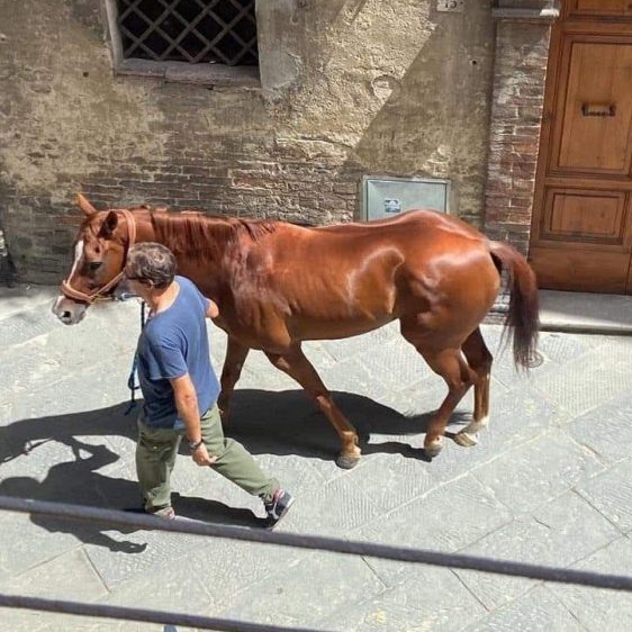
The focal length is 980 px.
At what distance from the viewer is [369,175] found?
22.7 ft

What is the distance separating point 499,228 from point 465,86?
3.51 feet

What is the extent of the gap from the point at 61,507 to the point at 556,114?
5.03 metres

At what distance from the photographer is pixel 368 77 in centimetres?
652

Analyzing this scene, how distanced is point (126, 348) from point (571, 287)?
3.33m

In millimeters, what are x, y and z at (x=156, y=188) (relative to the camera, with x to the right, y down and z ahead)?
(-1188, -953, 7244)

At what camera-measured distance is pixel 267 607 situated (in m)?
5.04

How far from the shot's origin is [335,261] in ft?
17.7

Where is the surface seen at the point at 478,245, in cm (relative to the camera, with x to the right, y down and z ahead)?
(90, -39, 543)

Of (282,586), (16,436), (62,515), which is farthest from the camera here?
(16,436)

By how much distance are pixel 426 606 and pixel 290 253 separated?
6.57 ft

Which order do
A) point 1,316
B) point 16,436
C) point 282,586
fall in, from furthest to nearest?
1. point 1,316
2. point 16,436
3. point 282,586

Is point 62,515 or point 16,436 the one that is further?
point 16,436

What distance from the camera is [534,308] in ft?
18.4

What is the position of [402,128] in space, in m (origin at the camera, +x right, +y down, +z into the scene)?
(0.59, -1.28, 6.68)

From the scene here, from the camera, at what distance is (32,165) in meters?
7.28

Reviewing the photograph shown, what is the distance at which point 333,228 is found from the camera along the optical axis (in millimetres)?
5569

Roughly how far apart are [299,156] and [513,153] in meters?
1.49

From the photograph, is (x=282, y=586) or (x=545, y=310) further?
(x=545, y=310)

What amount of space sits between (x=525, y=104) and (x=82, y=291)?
3.13 metres

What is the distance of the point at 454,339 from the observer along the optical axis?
5557mm

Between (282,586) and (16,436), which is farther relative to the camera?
(16,436)

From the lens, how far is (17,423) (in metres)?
6.32
